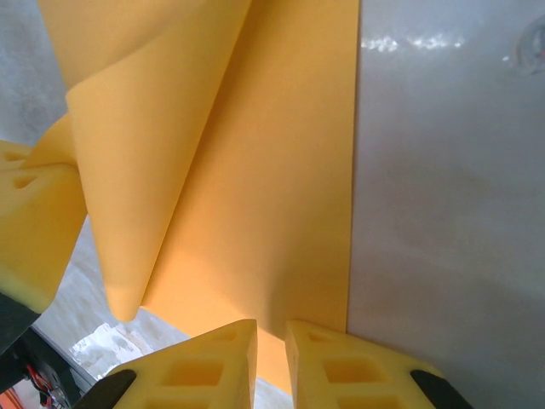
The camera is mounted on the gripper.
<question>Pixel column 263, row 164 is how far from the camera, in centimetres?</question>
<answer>The camera is 7.1 centimetres from pixel column 263, row 164.</answer>
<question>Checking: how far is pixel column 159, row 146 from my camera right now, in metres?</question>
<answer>I'd say 0.067 metres.</answer>
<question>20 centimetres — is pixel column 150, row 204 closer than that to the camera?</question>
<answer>Yes</answer>
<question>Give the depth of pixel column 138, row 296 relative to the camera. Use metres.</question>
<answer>Close to 0.108 metres.</answer>
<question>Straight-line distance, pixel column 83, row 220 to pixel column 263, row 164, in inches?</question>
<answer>About 2.4 inches, straight-line.</answer>
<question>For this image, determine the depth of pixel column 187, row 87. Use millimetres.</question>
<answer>It's about 60 millimetres away.</answer>
